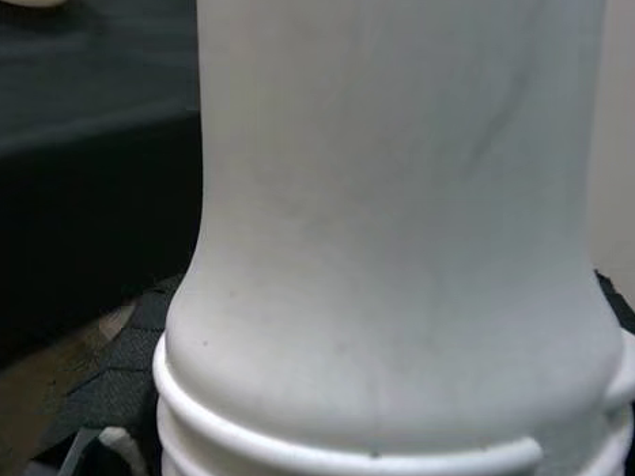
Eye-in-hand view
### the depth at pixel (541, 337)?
6 centimetres

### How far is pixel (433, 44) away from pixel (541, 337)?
3 centimetres

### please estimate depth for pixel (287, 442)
5 centimetres

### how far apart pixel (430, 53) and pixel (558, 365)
3 centimetres

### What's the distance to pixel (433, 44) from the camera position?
5 centimetres

